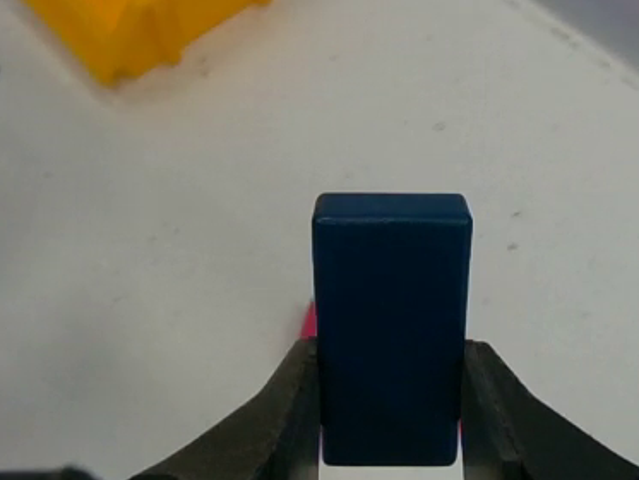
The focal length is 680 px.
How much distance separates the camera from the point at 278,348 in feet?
1.42

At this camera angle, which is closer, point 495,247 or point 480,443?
point 480,443

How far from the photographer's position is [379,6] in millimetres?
534

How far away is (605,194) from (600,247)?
44mm

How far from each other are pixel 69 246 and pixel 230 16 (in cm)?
20.7

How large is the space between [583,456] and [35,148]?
0.46 metres

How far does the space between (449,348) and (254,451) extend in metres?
0.06

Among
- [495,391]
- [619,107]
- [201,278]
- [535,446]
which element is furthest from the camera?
[619,107]

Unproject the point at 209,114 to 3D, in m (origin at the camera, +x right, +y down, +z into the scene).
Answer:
(-0.075, -0.088, 0.488)

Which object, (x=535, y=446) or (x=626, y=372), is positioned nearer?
(x=535, y=446)

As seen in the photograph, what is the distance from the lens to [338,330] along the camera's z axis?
130mm

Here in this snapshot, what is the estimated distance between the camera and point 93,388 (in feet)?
1.37

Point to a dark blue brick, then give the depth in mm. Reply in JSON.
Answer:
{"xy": [391, 324], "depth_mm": 129}

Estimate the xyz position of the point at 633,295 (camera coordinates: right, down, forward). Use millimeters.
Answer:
(223, 40, 456)

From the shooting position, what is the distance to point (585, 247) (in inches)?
18.35

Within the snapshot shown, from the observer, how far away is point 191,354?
16.79 inches

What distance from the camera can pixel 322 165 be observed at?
18.83 inches

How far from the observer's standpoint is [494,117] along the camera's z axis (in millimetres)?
501
